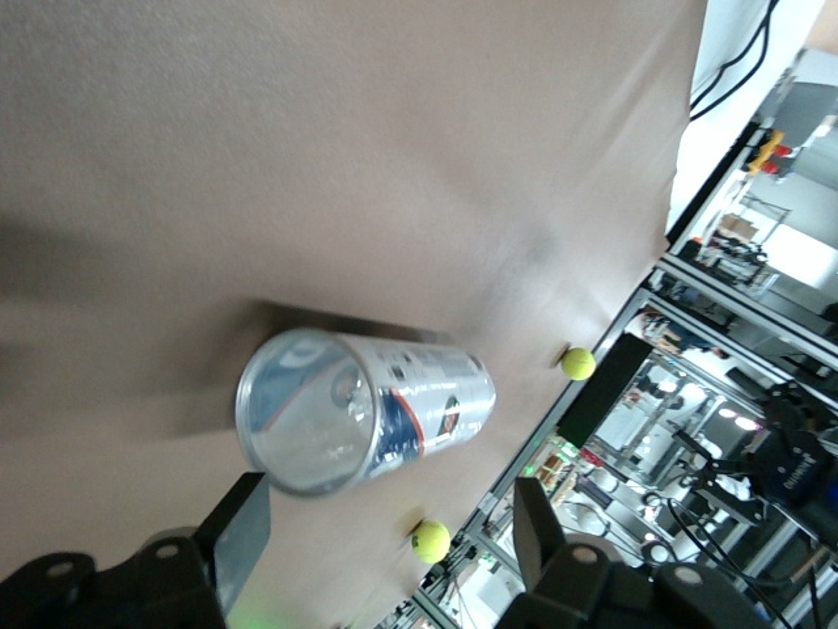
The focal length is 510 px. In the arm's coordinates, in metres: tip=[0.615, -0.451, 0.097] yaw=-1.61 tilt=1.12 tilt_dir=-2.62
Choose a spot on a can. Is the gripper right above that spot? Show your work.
Can: pixel (330, 416)
Going straight down, the gripper lands at: (208, 338)
Gap right in the image ≈ 0.020 m
Gap up in the image ≈ -0.044 m
Image right, in the arm's axes = (cos(yaw), sin(yaw)) = (cos(-1.61), sin(-1.61)) = (-0.039, -0.999)
Image up, in the arm's axes = (-sin(yaw), cos(yaw)) = (0.999, -0.039)
Move = gap right × image right + gap up × image up = 0.020 × (-0.039, -0.999) + (-0.044) × (0.999, -0.039) = (-0.045, -0.018) m
Goal = tip + move = (0.615, -0.451) + (-0.045, -0.018) = (0.570, -0.469) m
Distance to move = √((-0.045)² + (-0.018)²) = 0.048 m
Lined up (within 0.02 m)? 0.048 ≥ 0.02, so no
